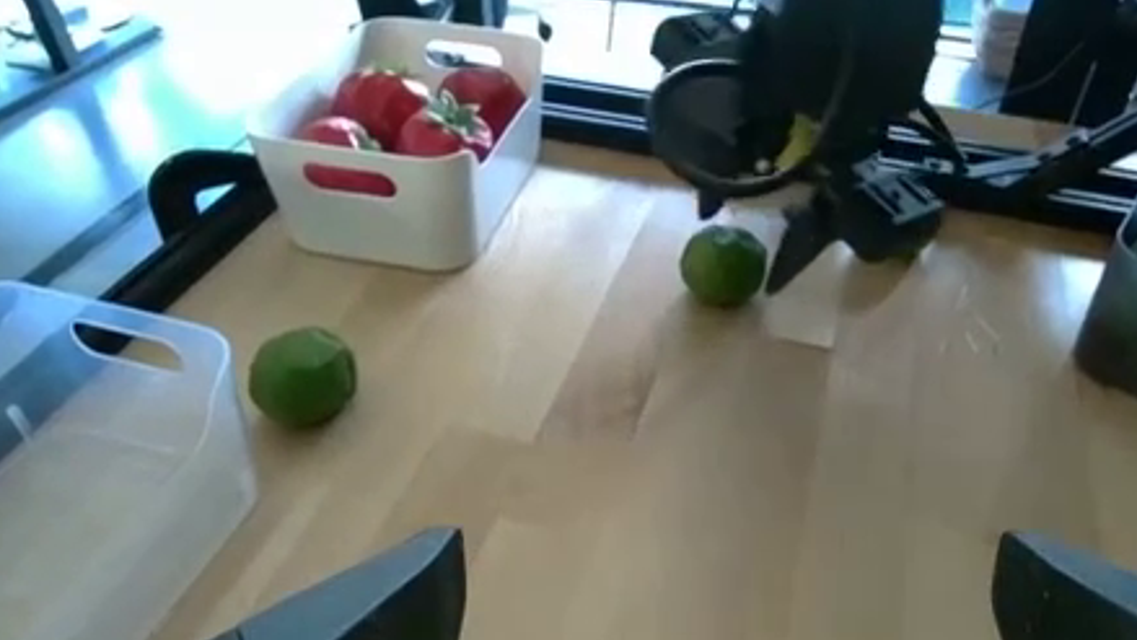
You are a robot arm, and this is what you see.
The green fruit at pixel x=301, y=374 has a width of 0.05m.
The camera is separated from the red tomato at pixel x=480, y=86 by 0.59m.
